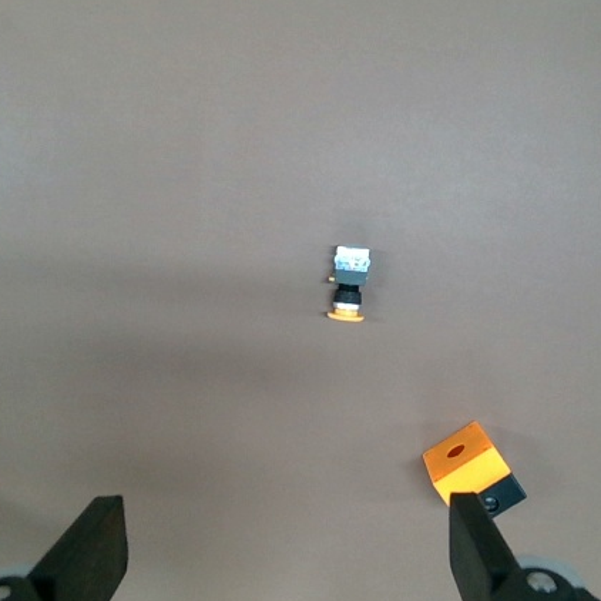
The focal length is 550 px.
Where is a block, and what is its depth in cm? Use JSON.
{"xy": [464, 463], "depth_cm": 54.5}
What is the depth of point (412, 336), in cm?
60.1
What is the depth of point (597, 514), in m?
0.624
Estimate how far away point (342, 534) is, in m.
0.637
